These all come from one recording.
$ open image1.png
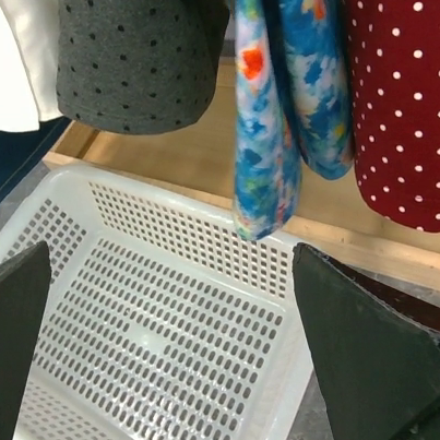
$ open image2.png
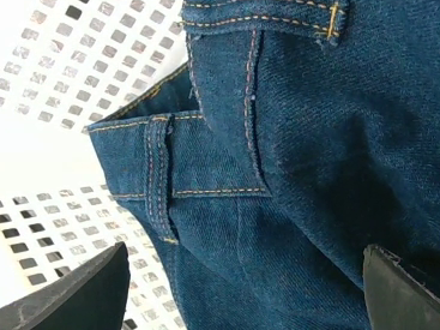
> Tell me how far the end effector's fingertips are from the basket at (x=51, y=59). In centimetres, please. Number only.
17.6
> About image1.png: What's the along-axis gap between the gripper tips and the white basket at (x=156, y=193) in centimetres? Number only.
21.7
